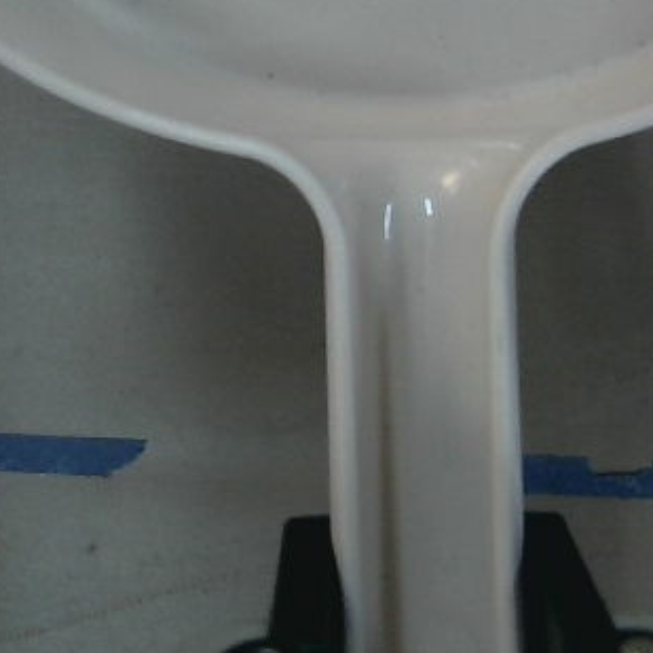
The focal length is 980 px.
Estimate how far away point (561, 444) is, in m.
0.244
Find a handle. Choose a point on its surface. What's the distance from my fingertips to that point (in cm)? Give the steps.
Where the fingertips would meet: pixel (421, 575), depth ≈ 16.0 cm
Handle: pixel (417, 220), depth ≈ 16.2 cm
Forward = object depth - fingertip depth = 16.2 - 16.0 = 0.2 cm
Right of the fingertips ≈ 0.0 cm
Down from the fingertips ≈ -5.8 cm
Distance = √(forward² + right² + down²) = √(0.2² + 0.0² + (-5.8)²) = 5.8 cm
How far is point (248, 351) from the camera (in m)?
0.243
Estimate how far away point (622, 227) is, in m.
0.237
